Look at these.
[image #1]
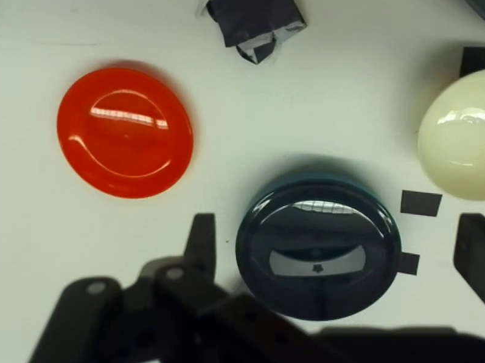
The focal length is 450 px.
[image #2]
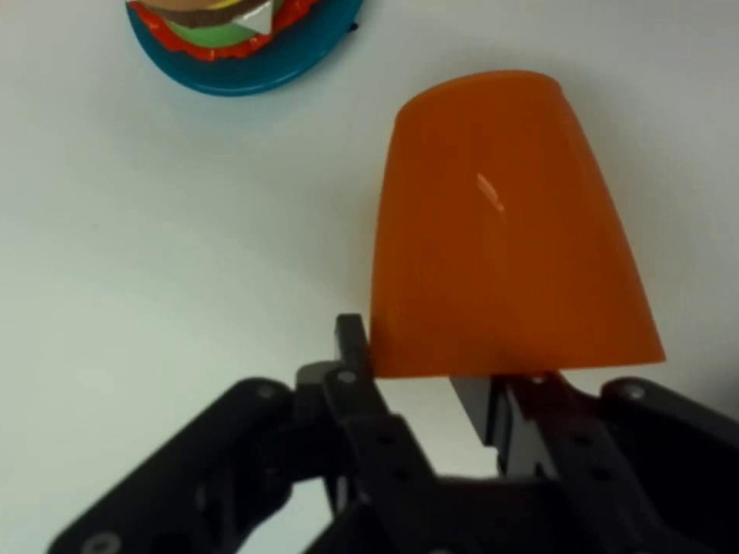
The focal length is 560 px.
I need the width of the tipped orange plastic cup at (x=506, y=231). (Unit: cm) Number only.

6.2

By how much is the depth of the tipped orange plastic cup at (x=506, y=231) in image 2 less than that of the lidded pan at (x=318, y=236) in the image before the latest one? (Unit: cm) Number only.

16.9

